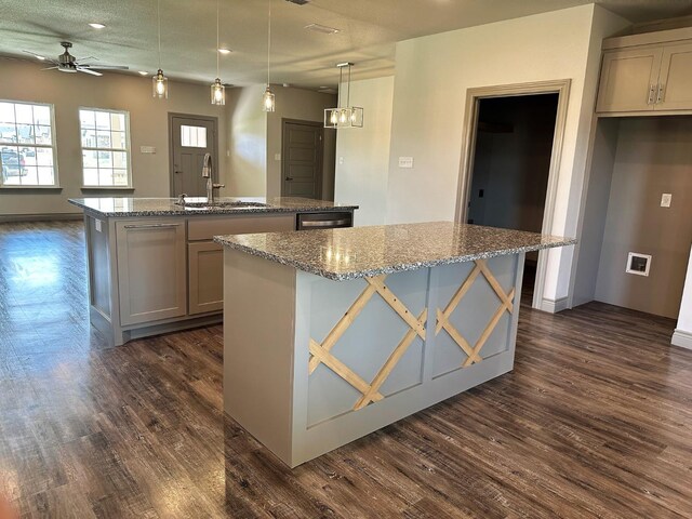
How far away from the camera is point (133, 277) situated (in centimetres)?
323

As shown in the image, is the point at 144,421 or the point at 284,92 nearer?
the point at 144,421

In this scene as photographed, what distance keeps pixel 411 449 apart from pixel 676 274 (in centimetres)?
355

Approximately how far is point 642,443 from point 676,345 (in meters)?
1.77

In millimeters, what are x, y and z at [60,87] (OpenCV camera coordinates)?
(-4957, -2989, 8250)

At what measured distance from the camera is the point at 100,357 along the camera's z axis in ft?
10.1

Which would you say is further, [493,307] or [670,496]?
[493,307]

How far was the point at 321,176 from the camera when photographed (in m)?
10.1

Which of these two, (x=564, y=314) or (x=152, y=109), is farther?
(x=152, y=109)

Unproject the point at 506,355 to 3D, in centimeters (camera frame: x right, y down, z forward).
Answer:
(104, 62, 307)

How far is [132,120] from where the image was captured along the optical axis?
905cm

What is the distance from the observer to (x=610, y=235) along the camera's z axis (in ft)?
15.7

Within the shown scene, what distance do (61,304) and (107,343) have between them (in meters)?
1.14

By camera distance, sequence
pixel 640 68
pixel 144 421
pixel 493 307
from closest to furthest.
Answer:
pixel 144 421, pixel 493 307, pixel 640 68

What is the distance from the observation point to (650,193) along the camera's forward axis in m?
4.47

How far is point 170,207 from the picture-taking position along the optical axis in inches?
136

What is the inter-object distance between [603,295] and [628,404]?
7.92 feet

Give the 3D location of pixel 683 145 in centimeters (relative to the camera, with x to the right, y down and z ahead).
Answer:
(301, -101, 423)

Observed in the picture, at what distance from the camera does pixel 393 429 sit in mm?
2385

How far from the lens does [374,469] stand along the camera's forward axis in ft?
6.74

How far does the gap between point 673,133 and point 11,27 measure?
7.19 meters

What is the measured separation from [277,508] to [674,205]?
4.37m

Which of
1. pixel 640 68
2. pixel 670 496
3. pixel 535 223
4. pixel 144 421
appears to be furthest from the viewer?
pixel 535 223
